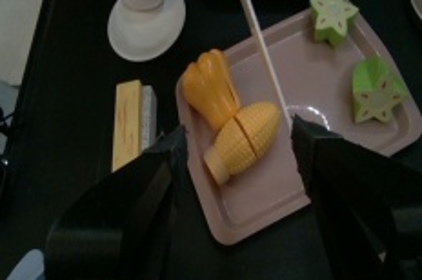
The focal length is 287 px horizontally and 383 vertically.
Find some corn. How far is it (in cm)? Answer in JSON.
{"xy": [244, 142], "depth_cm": 24.5}
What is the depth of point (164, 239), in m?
0.111
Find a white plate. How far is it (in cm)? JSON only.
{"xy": [135, 26], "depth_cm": 34.4}
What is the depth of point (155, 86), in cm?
31.9
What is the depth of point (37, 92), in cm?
33.5
